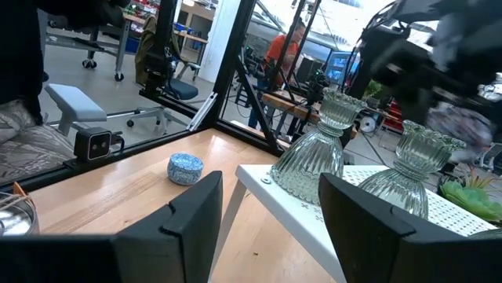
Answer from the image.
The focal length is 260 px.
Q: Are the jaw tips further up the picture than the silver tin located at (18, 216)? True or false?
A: true
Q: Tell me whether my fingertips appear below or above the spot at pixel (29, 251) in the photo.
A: above
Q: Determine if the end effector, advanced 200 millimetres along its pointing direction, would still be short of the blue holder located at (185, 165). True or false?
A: true
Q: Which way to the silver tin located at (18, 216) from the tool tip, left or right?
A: left
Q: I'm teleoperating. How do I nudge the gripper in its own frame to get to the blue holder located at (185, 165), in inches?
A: left 4.9 inches, down 5.6 inches, forward 12.1 inches
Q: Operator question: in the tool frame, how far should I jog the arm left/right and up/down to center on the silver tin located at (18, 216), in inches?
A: left 6.9 inches, down 2.3 inches
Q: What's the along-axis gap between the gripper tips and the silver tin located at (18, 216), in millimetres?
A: 54 millimetres
